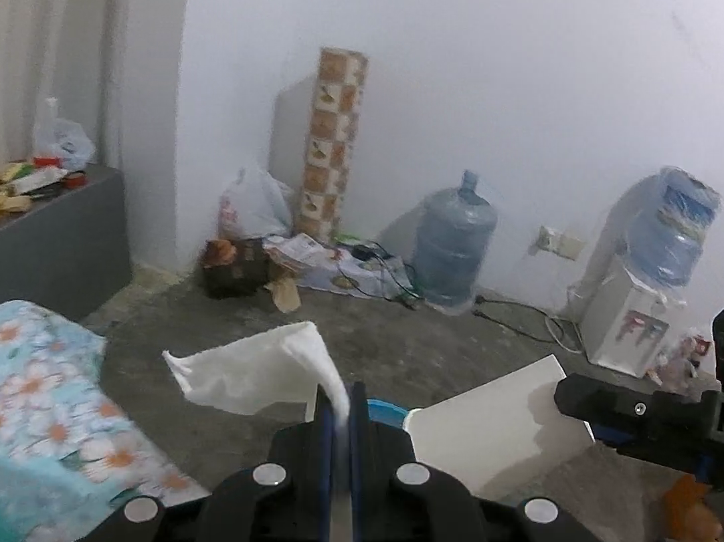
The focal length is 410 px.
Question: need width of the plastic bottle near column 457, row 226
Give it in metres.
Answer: 0.249 metres

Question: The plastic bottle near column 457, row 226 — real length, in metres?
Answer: 0.485 metres

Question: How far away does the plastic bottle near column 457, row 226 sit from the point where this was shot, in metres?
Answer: 1.311 metres

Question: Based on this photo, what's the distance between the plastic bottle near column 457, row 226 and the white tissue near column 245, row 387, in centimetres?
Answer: 127.2 centimetres

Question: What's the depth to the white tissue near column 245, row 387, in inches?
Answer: 5.3 inches

